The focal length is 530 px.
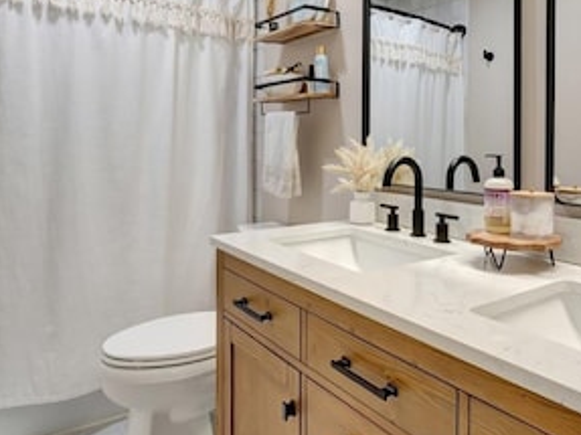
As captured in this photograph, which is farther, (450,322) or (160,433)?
(160,433)

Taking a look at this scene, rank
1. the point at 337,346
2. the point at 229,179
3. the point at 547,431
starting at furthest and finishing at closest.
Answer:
the point at 229,179 > the point at 337,346 > the point at 547,431

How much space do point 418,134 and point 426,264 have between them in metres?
0.59

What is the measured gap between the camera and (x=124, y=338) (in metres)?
2.01

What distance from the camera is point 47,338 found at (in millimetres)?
2306

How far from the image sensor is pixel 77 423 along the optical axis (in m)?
2.47

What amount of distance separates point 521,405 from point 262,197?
2025 mm

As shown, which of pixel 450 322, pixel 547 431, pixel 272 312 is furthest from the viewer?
pixel 272 312

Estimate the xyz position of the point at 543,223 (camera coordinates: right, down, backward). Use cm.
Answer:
(59, 1, -115)

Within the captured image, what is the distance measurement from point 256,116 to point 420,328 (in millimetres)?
1968

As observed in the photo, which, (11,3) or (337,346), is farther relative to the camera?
(11,3)

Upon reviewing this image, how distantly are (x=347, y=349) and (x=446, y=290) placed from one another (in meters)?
0.22

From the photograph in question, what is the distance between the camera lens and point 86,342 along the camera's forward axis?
2.37 meters

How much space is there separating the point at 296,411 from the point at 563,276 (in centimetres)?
66

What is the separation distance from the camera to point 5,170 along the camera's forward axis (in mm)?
2155

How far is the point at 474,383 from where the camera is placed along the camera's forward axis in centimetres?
77

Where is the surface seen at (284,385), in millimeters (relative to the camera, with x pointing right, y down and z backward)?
(0, 373, -1281)

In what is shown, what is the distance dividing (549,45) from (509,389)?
0.90 m

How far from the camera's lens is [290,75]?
6.85ft

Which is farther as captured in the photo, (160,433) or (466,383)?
(160,433)

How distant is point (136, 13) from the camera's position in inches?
89.7

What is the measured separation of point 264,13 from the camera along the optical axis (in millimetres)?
2424

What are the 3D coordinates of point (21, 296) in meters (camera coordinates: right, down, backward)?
(-1.00, 0.28, -2.24)
